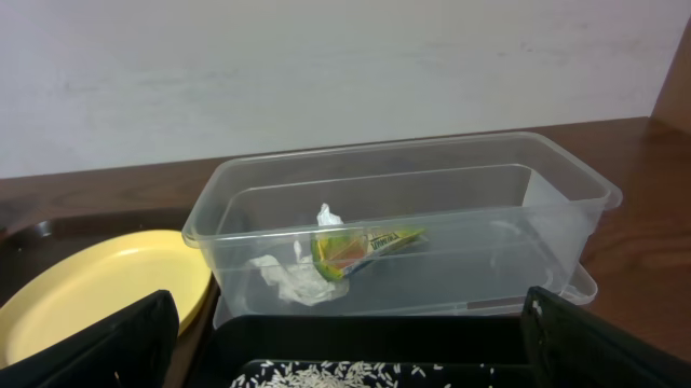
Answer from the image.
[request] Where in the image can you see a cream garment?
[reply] No cream garment in this image.
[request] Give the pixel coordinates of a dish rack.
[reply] No dish rack in view.
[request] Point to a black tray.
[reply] (377, 340)
